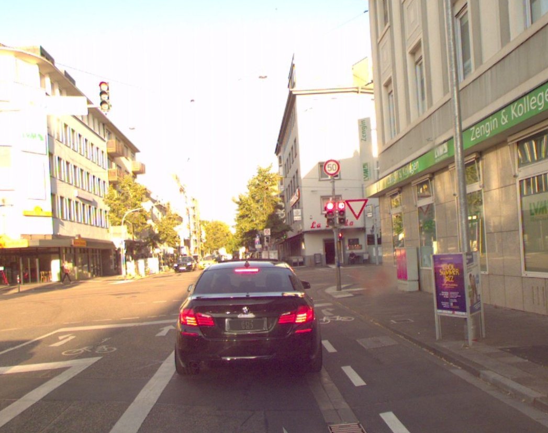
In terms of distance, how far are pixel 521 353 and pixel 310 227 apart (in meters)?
41.0

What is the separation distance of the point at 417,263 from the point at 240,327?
10.6 meters

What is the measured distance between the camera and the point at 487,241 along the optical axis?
11024 mm

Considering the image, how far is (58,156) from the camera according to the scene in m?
39.3

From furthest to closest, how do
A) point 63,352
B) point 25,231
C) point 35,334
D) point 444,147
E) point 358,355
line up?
point 25,231 > point 444,147 > point 35,334 > point 63,352 > point 358,355

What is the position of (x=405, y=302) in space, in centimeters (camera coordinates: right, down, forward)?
(325, 213, 1264)

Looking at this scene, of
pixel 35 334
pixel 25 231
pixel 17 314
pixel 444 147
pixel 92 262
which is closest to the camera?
pixel 35 334

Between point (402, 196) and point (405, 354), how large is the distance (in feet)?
34.2

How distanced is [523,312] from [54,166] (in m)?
36.4

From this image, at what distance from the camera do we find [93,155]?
49.2 m

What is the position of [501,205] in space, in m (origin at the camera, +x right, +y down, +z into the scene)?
(4.50, -0.19, 10.39)

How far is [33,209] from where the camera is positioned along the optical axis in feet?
116

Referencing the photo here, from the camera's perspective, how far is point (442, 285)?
7.49 metres

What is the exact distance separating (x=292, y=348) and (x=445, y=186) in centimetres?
881

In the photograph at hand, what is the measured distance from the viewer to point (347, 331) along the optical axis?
30.8ft

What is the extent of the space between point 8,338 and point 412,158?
11926mm

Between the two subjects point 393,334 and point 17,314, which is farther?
point 17,314

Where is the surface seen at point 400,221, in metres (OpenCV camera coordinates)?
(4.39, 0.23, 18.10)

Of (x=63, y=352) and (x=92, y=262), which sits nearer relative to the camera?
(x=63, y=352)

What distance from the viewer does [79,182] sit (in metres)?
44.0

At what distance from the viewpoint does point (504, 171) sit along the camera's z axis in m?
10.2

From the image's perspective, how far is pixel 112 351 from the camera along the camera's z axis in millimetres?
8193

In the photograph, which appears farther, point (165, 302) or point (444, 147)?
point (165, 302)
